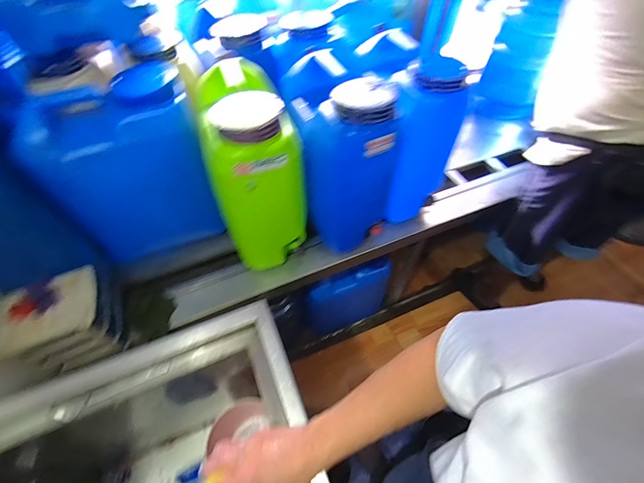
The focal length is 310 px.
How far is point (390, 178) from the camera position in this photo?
0.740 meters

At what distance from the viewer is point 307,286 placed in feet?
3.765

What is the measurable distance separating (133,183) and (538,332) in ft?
2.578

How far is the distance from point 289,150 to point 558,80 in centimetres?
85.1

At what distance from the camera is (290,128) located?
1.906 ft

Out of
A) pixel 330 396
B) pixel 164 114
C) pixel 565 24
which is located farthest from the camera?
pixel 330 396

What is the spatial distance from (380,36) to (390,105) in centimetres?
32.3

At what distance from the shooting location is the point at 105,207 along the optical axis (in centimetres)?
69.5

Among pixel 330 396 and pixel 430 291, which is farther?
pixel 430 291

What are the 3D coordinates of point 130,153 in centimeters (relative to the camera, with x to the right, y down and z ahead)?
(-41.3, -19.0, 67.3)

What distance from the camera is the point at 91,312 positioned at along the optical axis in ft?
2.075

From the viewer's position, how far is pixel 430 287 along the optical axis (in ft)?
5.390

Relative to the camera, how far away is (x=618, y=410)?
0.136m

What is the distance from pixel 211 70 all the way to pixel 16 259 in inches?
21.50

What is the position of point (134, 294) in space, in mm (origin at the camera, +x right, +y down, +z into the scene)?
(-483, 135, 801)

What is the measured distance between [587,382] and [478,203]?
984mm

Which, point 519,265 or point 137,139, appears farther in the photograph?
point 519,265

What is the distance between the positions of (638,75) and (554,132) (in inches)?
7.72

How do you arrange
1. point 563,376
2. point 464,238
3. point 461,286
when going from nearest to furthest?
point 563,376 → point 461,286 → point 464,238

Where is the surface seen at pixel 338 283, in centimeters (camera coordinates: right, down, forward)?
(6.1, 15.7, 116.8)

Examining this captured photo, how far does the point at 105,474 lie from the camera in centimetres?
71.8

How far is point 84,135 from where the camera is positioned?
60.6 cm
